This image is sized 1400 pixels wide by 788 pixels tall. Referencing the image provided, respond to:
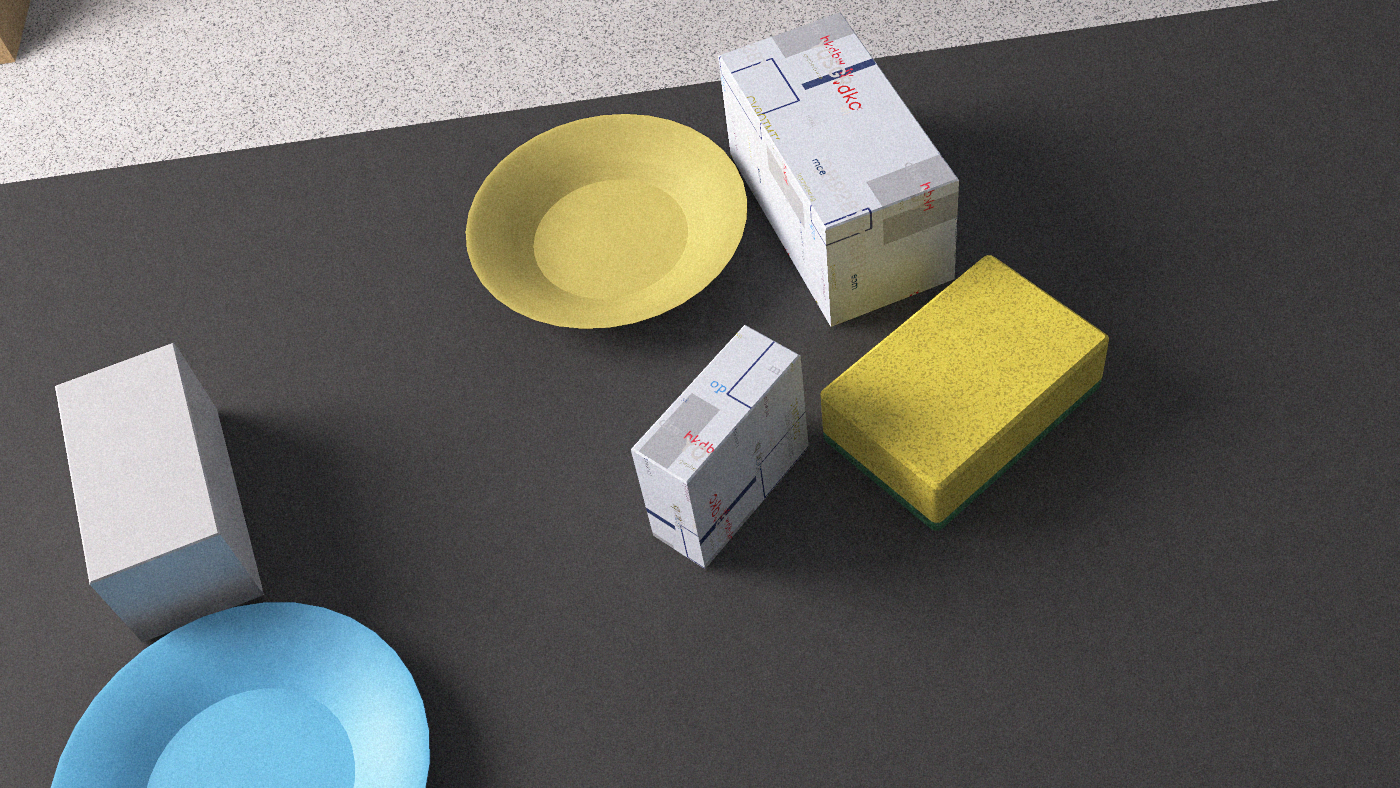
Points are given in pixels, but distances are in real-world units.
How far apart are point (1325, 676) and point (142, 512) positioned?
1.657 feet

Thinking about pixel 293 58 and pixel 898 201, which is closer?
pixel 898 201

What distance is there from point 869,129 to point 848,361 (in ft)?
0.366

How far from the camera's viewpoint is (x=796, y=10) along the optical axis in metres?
2.010

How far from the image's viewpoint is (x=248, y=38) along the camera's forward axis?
2.095m

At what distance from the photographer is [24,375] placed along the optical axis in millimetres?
796

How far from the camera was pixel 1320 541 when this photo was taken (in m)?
0.664

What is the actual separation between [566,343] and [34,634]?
28.3cm

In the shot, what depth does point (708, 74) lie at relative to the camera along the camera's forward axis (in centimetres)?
195.8

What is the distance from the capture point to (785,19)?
200.2cm

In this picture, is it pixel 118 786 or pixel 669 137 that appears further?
pixel 669 137

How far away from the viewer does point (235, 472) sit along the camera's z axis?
2.449 feet

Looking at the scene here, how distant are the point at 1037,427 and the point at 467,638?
27.3cm

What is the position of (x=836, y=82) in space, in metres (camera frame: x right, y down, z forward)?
(0.067, -0.153, 0.752)

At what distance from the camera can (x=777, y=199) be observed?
0.766 m

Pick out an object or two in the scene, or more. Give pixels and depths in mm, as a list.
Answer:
- plate (606, 221): 810 mm

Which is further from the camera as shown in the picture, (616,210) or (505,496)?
(616,210)

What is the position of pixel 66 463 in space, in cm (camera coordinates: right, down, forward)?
(-31.4, 3.4, 76.1)
